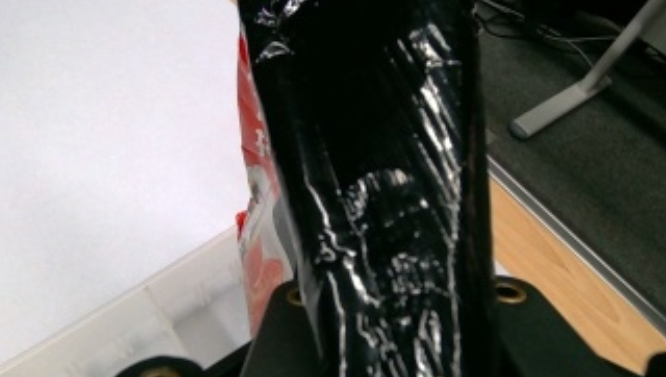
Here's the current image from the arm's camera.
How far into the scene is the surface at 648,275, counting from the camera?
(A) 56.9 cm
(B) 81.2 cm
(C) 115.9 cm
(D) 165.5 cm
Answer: C
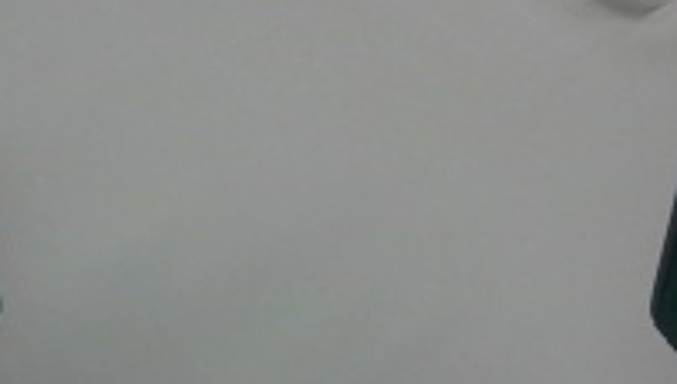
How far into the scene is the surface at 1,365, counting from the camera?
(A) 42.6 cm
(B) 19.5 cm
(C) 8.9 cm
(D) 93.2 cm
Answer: B
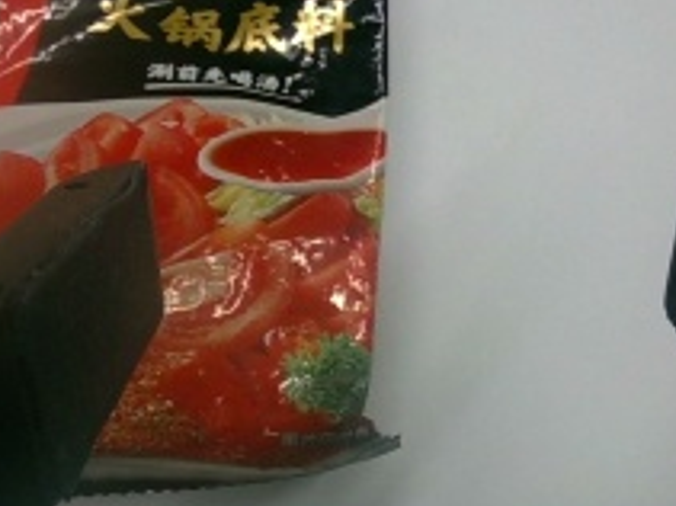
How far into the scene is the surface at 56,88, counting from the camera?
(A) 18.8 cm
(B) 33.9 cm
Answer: A
